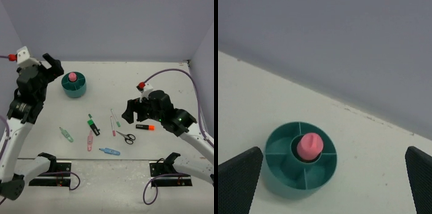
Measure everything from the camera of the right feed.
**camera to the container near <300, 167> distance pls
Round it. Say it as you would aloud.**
forty-five centimetres

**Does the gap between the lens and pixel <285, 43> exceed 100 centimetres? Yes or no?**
no

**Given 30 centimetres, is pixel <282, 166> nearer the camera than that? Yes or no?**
no

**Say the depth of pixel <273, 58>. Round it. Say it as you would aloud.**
sixty-nine centimetres

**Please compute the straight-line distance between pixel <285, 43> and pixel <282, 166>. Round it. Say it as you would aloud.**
thirty-three centimetres

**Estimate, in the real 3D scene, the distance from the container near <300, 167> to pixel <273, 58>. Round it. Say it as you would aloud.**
thirty-six centimetres

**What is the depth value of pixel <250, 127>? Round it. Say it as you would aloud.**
fifty-seven centimetres

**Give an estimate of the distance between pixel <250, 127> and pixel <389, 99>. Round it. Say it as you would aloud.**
forty centimetres

